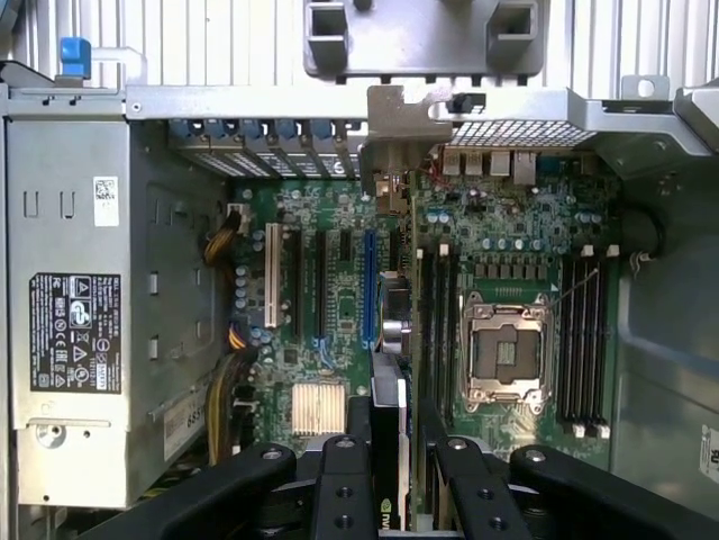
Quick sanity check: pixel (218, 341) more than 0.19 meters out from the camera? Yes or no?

Yes

